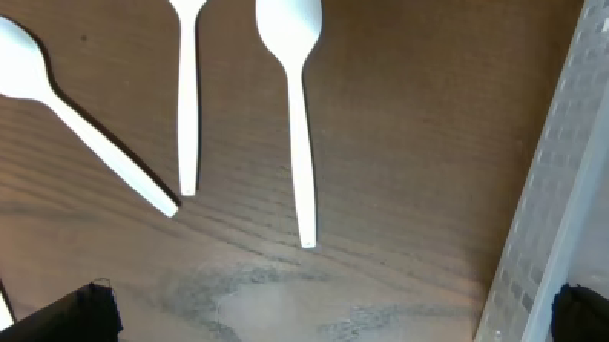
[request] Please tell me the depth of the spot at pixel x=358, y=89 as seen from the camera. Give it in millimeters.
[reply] Maybe 280 mm.
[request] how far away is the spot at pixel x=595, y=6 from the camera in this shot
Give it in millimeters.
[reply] I'd estimate 244 mm.
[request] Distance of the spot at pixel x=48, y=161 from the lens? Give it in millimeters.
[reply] Looks like 300 mm.
